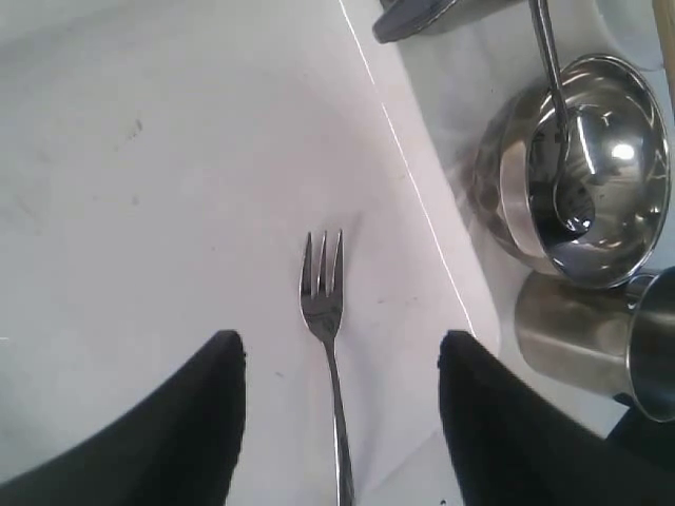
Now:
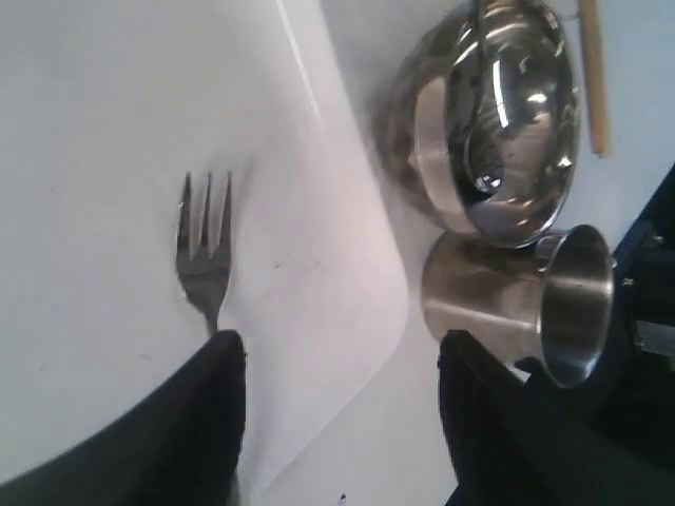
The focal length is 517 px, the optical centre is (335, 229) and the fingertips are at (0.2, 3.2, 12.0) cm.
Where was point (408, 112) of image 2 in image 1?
[494, 169]
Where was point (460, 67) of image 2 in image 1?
[542, 128]
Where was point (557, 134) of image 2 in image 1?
[646, 182]
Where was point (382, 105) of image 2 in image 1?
[471, 164]
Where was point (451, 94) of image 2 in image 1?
[537, 149]
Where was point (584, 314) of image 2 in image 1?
out of view
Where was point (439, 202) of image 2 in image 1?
[524, 248]
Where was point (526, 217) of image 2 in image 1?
[610, 262]
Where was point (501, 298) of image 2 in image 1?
[596, 332]
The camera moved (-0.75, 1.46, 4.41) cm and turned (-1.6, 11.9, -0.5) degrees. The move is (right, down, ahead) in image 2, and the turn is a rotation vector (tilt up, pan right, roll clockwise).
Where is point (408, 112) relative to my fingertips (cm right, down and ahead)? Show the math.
Match in image 1: (494, 169)
Lens distortion: small
Corrected for the turn = (494, 169) rotated by (1.6, -11.9, 0.5) degrees = (383, 158)
Parallax in y = 158 − 112 = 46 px
Pixels from centre = 158 − 229 = -71 px
Depth = (focal length × move down − pixels from centre × move ahead) / parallax = (517 × 1.46 − (-71) × 4.41) / 46 = (754.82 − (-313.11)) / 46 = 1067.93 / 46 = 23.2 cm
Right of the camera = (x − centre x) × depth / focal length = (408 − 335) × 23.2 / 517 = 3.3 cm
Down from the camera = (y − centre y) × depth / focal length = (112 − 229) × 23.2 / 517 = -5.3 cm
Offset = (right, down, depth) − fingertips = (3.3, -5.3, 23.2) − (0.2, 3.2, 12.0) = (3.1, -8.5, 11.2) cm
Would closing now pinch that exact spot? no
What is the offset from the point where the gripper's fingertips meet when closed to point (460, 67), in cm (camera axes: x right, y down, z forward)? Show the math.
Match in image 1: (542, 128)
Lens distortion: small
Corrected for the turn = (542, 128) rotated by (1.6, -11.9, 0.5) degrees = (427, 120)
Parallax in y = 120 − 67 = 53 px
Pixels from centre = 120 − 229 = -109 px
Depth = (focal length × move down − pixels from centre × move ahead) / parallax = (517 × 1.46 − (-109) × 4.41) / 53 = (754.82 − (-480.69)) / 53 = 1235.51 / 53 = 23.3 cm
Right of the camera = (x − centre x) × depth / focal length = (460 − 335) × 23.3 / 517 = 5.6 cm
Down from the camera = (y − centre y) × depth / focal length = (67 − 229) × 23.3 / 517 = -7.3 cm
Offset = (right, down, depth) − fingertips = (5.6, -7.3, 23.3) − (0.2, 3.2, 12.0) = (5.4, -10.5, 11.3) cm
Would closing now pinch that exact spot? no
